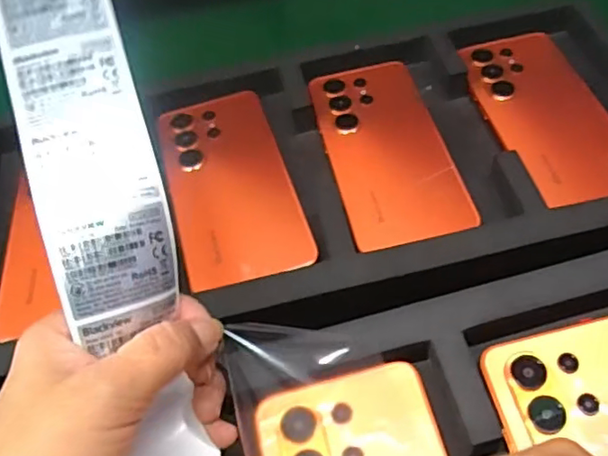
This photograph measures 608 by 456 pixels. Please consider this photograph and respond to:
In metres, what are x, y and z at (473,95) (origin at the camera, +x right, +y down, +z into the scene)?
(0.122, -0.095, 0.407)

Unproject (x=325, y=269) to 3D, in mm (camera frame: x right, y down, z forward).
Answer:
(13, 24, 327)

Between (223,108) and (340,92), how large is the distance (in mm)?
87

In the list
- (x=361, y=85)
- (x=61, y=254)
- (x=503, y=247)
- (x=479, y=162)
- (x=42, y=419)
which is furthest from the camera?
(x=361, y=85)

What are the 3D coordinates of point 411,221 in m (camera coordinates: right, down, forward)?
(0.065, -0.004, 0.343)

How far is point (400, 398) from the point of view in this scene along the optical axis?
0.26 metres

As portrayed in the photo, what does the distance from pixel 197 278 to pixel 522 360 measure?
0.19 meters

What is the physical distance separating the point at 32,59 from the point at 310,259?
17.5 centimetres

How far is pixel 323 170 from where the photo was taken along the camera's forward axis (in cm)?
38.2

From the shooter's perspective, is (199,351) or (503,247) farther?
(503,247)

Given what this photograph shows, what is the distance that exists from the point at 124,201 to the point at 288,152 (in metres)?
0.19

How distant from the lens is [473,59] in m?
0.42

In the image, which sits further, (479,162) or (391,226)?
(479,162)

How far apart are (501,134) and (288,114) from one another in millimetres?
150

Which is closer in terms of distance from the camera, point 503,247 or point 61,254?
point 61,254

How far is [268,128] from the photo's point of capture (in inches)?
16.27

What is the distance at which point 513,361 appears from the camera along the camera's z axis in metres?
0.26

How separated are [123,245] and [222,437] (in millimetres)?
84

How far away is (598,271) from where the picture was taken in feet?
0.87

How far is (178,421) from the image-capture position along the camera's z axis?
0.23 metres

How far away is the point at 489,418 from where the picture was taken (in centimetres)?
23.5

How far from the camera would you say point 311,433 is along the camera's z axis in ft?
0.82

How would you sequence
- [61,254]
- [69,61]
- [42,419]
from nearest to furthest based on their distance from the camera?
[42,419]
[61,254]
[69,61]
